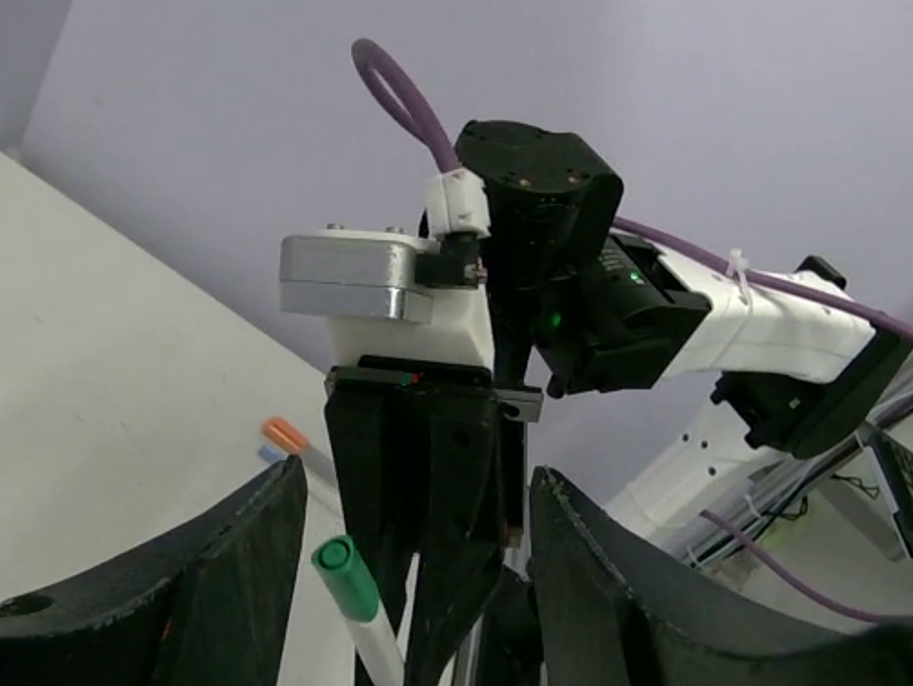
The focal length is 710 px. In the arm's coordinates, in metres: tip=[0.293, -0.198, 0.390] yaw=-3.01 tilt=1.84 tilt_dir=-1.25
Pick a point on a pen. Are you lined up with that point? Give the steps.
Pen: at (344, 572)
Spot straight below the gripper: below the picture
Error right in the picture ≈ 0.008 m
Error up in the picture ≈ 0.018 m
Picture right, in the arm's axes = (cos(yaw), sin(yaw)) = (cos(-3.01), sin(-3.01)) = (-0.991, -0.131)
Picture up, in the arm's axes = (-sin(yaw), cos(yaw)) = (0.131, -0.991)
Move = error right · picture right + error up · picture up = 0.008 · (-0.991, -0.131) + 0.018 · (0.131, -0.991) = (-0.006, -0.019) m
New position = tip + move = (0.293, -0.198) + (-0.006, -0.019) = (0.287, -0.217) m
Length of the move = √((-0.006)² + (-0.019)²) = 0.01992 m
Lined up (within 0.02 m)? 0.01992 < 0.02, so yes
